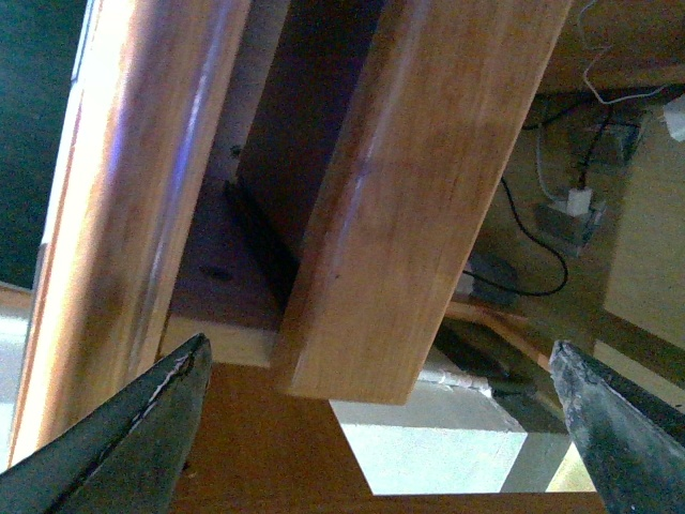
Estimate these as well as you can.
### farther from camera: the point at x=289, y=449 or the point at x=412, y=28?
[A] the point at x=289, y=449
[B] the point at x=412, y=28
A

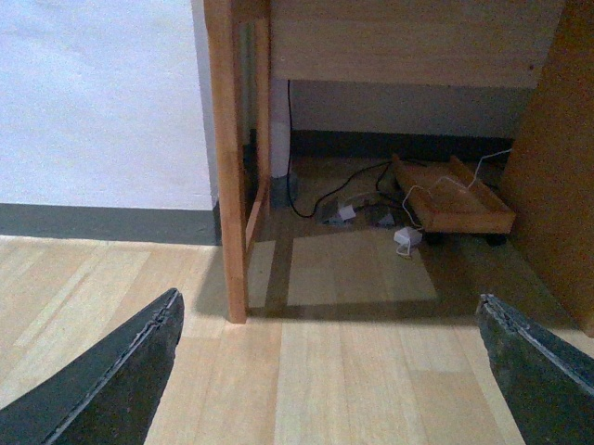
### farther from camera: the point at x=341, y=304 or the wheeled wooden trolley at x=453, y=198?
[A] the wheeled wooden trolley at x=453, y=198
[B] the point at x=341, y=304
A

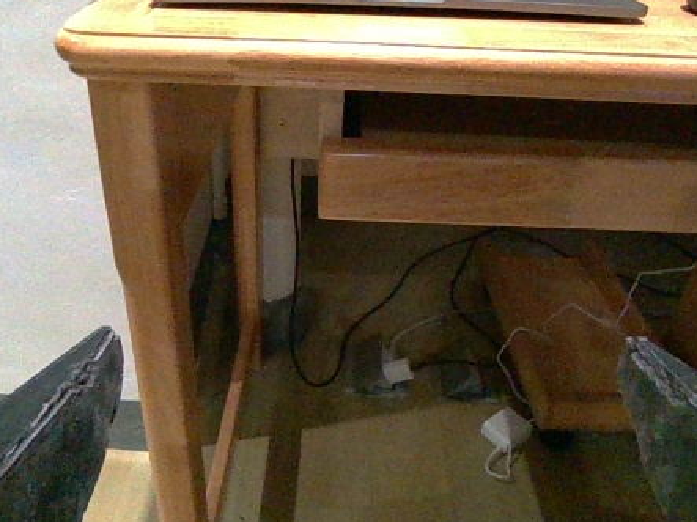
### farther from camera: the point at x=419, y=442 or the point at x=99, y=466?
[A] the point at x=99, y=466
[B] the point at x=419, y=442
B

